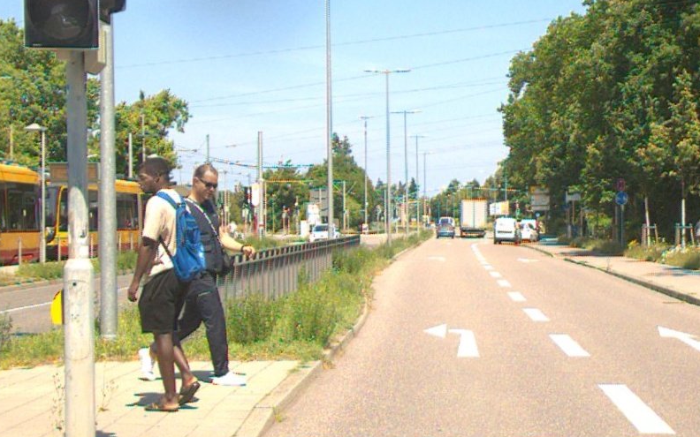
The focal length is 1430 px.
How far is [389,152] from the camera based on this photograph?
234ft

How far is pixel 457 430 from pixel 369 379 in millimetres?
3619

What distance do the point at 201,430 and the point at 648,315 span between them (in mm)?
14202

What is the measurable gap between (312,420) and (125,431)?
1606mm

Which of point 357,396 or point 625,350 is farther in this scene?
point 625,350

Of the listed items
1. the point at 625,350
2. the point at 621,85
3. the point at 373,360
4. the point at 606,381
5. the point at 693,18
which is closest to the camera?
the point at 606,381

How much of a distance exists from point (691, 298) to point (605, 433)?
60.3ft

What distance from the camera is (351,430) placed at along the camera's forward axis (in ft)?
34.2

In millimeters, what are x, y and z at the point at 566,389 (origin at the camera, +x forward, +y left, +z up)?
(12661, -1935, -1466)

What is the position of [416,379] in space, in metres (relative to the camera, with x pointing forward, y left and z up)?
(13.70, -0.65, -1.47)

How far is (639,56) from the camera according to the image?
5919 cm

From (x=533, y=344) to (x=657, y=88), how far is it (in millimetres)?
43609

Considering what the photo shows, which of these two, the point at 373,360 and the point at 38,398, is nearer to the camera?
the point at 38,398

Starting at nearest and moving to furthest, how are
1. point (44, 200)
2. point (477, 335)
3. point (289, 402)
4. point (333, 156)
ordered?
1. point (289, 402)
2. point (477, 335)
3. point (333, 156)
4. point (44, 200)

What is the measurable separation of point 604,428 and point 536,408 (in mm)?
1219

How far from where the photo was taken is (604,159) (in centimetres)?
6967

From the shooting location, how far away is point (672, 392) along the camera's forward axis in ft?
40.6

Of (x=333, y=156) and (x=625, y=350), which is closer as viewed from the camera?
(x=625, y=350)

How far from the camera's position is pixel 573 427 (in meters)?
10.4

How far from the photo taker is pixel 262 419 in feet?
34.3

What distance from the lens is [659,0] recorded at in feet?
198

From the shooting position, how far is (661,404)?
1169 centimetres

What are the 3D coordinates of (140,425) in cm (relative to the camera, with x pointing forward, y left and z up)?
(1014, 145, -138)
